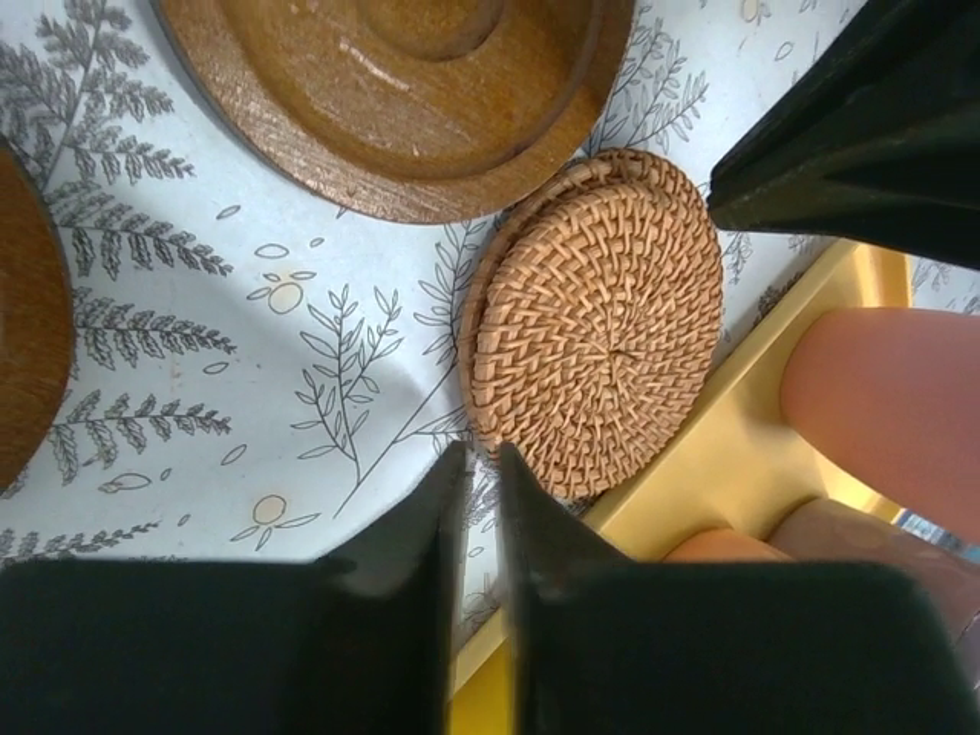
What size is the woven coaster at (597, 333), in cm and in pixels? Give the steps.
Actual size ≈ 9.5 cm
Edges: (568, 496), (622, 183)
Apparent size = √((622 - 568)² + (496 - 183)²) = 318 px
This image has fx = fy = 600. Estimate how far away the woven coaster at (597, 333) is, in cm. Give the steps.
Distance from the camera = focal length × actual size / apparent size = 600 × 9.5 / 318 = 17.9 cm
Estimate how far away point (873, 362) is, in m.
0.230
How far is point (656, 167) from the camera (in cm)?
17.5
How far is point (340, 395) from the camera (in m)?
0.152
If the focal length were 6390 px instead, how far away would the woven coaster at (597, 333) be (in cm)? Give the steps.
Distance from the camera = focal length × actual size / apparent size = 6390 × 9.5 / 318 = 190.9 cm
